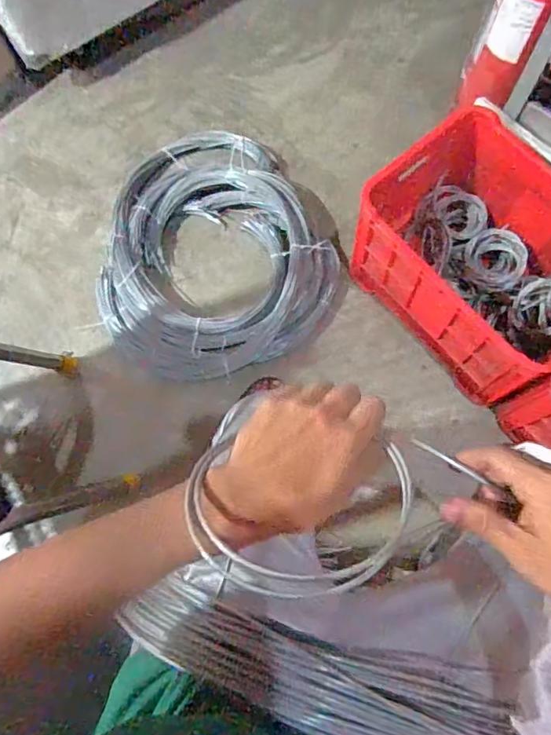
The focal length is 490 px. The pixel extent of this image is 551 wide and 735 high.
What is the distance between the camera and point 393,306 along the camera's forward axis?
1250 millimetres

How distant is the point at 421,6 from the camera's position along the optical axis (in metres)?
1.765

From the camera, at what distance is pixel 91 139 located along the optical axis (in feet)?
4.872

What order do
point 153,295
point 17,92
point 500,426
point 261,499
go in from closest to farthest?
point 261,499 → point 500,426 → point 153,295 → point 17,92

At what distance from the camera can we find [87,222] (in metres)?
1.460

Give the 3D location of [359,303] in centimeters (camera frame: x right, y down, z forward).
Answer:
(22.4, -16.8, 131.5)

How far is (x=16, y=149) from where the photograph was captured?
1.490 m

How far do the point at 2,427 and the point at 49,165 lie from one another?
764mm

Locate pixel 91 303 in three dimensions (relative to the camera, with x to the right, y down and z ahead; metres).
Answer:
(-0.518, -0.178, 1.432)

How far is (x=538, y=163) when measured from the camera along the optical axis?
3.639 feet

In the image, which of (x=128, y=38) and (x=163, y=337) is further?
(x=128, y=38)

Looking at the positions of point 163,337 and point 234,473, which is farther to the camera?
point 163,337

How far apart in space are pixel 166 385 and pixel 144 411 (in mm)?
83

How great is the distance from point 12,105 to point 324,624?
1.653m

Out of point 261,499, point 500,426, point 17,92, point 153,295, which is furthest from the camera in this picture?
point 17,92

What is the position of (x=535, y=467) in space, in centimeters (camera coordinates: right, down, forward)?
(17.2, 6.6, 31.6)

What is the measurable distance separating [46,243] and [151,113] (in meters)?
0.515

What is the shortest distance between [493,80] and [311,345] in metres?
0.756

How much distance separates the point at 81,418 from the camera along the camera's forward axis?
1.281 metres

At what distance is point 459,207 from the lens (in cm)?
126.0

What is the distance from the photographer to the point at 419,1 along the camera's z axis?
1756mm

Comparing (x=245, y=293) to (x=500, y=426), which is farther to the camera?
(x=245, y=293)

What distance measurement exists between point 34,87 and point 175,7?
1.558ft
